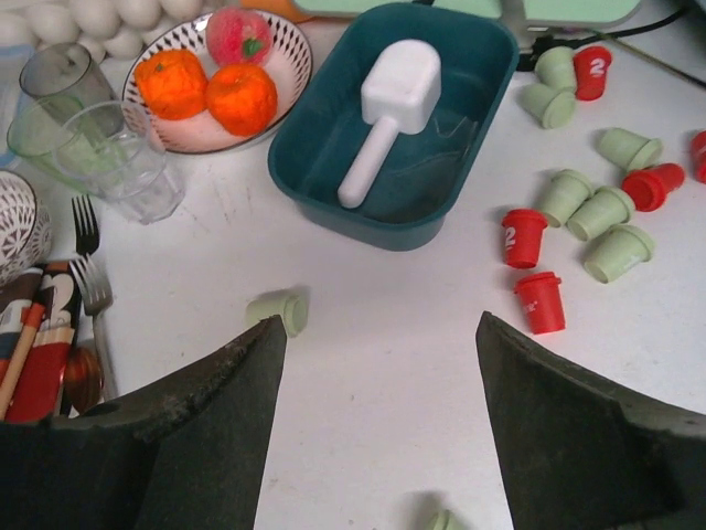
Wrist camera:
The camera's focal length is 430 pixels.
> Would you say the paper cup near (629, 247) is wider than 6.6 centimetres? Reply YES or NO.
NO
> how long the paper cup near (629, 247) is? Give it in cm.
The real-world length of the paper cup near (629, 247) comes to approximately 4.9 centimetres.
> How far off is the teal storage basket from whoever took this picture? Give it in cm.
The teal storage basket sits 40.1 centimetres from the camera.
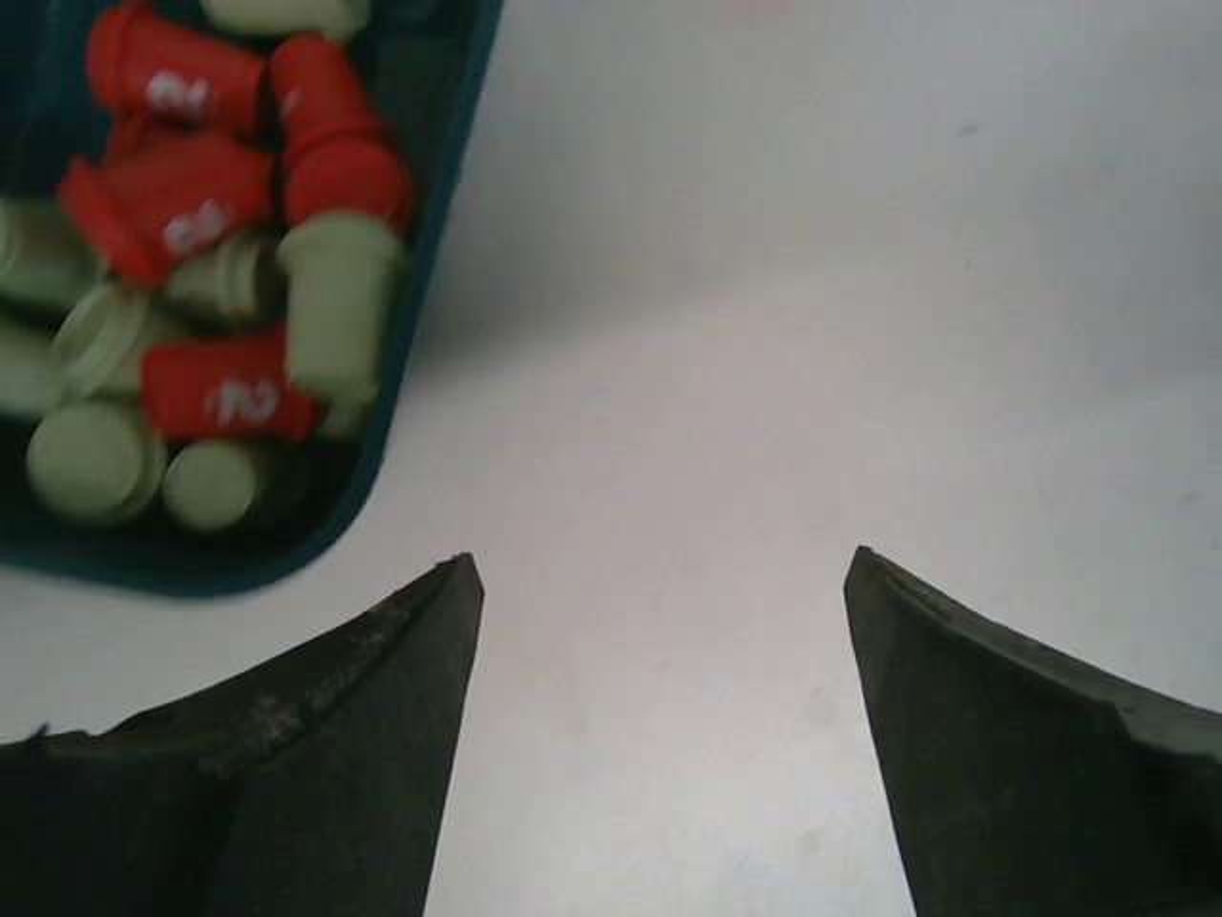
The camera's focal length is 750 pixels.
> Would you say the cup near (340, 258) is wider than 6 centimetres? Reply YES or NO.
NO
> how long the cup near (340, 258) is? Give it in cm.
The real-world length of the cup near (340, 258) comes to approximately 4.8 centimetres.
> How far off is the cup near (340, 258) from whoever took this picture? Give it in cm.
The cup near (340, 258) sits 19.4 centimetres from the camera.
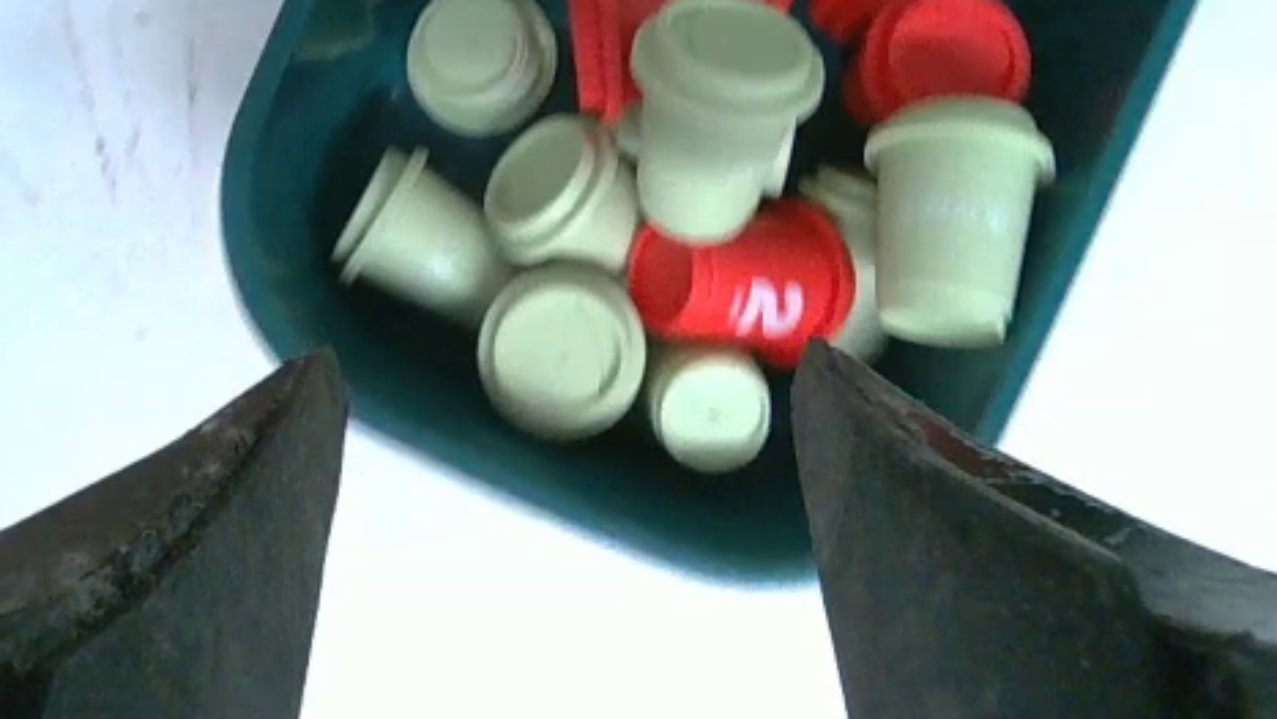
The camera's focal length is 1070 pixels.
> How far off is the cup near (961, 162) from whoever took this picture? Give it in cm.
The cup near (961, 162) sits 20.9 centimetres from the camera.
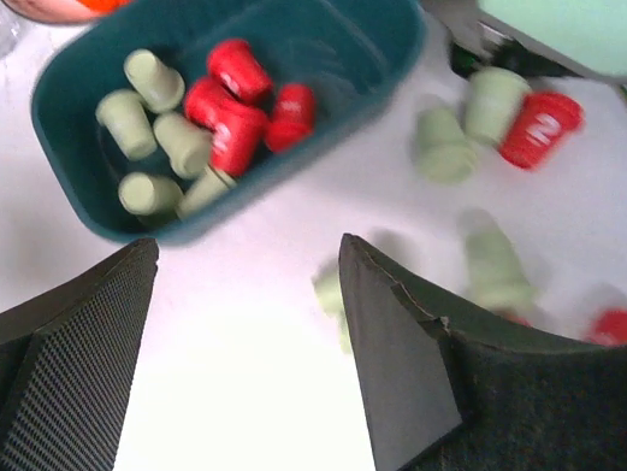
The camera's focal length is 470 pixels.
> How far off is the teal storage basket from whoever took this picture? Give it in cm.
The teal storage basket sits 35.8 centimetres from the camera.
